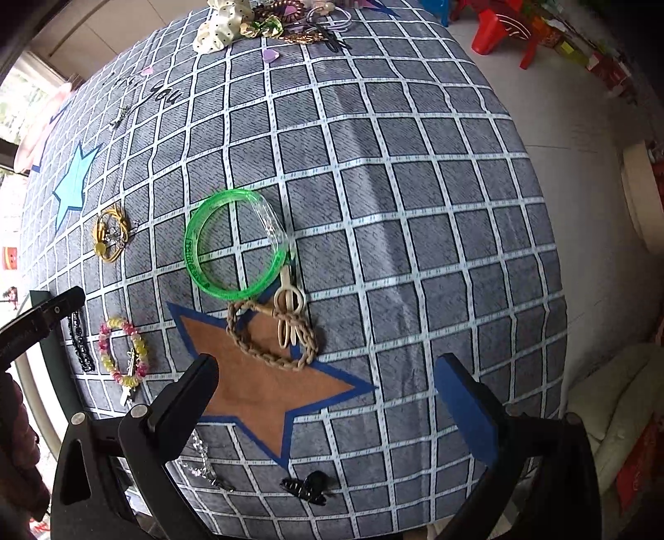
(1) I'd like the distance from the camera to the surface at (433,452). Measure in mm.
Solution: 145 millimetres.
(2) Please report the distance between the lens and the surface at (198,486). Measure in mm.
Solution: 159 millimetres.
(3) At what distance from the camera does the surface at (403,373) appear (mm)?
Solution: 147 millimetres.
(4) is the camera less than 70 millimetres away from the surface at (538,340)
Solution: No.
